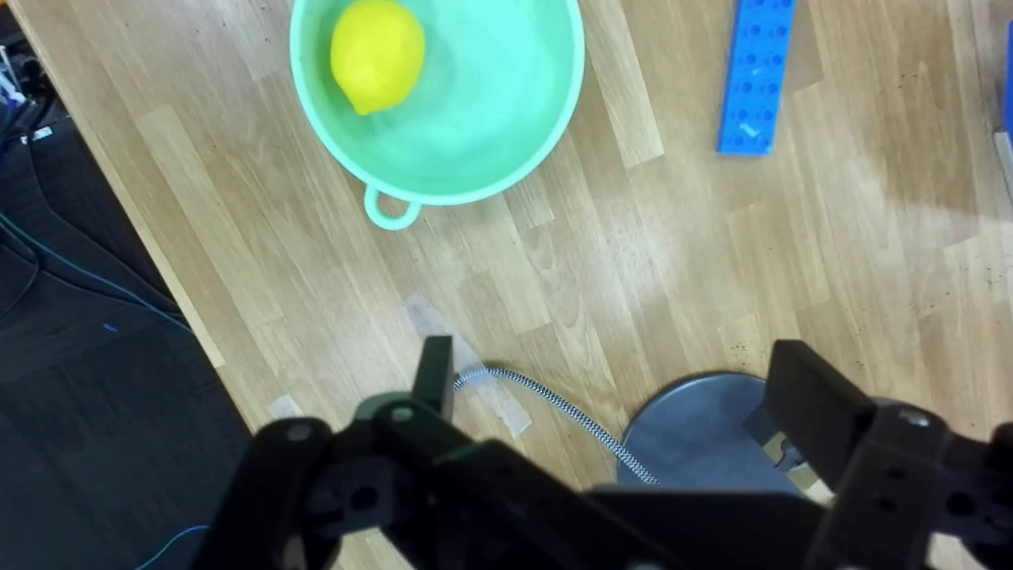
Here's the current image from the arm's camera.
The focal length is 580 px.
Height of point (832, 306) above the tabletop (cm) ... 0.0
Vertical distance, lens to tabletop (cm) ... 37.6
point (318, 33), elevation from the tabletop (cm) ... 4.1
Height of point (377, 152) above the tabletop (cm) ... 2.1
